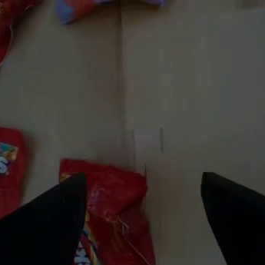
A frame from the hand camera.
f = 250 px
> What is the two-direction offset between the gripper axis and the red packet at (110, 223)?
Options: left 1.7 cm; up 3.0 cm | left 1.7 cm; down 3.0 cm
left 1.7 cm; down 3.0 cm
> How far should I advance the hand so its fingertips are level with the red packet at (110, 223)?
1.0 cm
